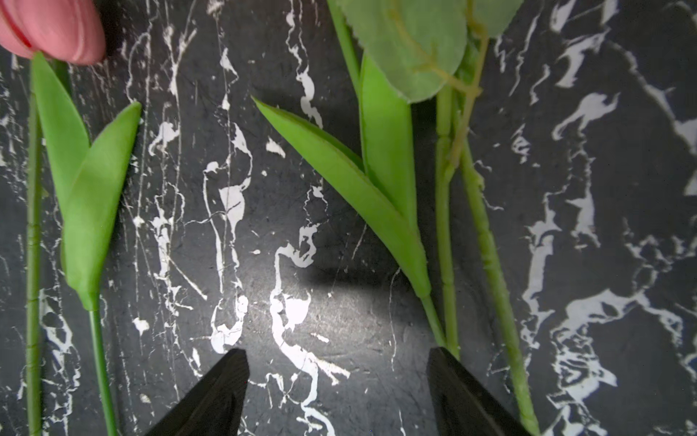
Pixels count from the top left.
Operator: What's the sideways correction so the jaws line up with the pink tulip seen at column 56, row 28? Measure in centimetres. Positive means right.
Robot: -12.2
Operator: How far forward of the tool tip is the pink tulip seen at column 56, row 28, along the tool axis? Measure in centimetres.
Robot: 6.1
